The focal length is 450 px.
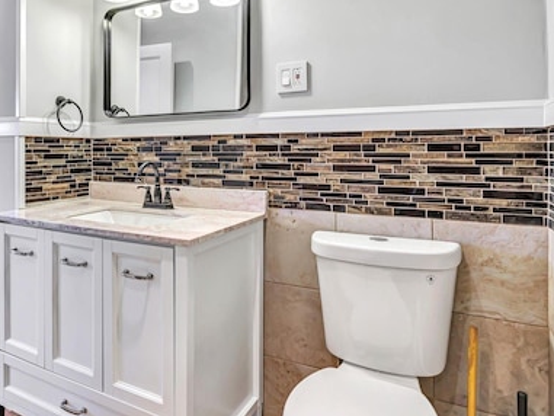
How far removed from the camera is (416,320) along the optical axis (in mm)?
1463

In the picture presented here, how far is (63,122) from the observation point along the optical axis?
1.97 m

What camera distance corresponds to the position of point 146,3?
75.2 inches

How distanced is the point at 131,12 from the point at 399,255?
5.17 ft

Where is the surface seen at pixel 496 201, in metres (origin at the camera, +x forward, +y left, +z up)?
(1.55, -0.68, 0.03)

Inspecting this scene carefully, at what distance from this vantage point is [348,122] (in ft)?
5.46

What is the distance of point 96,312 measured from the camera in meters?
1.45

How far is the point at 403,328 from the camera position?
1472mm

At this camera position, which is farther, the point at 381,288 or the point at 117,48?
the point at 117,48

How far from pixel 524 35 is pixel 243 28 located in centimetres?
95

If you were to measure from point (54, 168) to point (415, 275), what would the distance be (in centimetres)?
157

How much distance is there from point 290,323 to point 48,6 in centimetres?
173

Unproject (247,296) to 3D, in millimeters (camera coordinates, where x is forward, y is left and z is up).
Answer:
(1734, 120, -330)

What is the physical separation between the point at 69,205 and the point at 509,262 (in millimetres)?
1694

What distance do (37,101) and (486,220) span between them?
182cm

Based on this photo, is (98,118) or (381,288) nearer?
(381,288)

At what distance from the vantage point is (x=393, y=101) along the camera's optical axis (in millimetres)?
1622

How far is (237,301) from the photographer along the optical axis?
5.43 feet

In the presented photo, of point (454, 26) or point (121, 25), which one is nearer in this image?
point (454, 26)

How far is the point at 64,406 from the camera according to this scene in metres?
1.56

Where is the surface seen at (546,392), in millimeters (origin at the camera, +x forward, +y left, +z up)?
(1556, -792, -545)
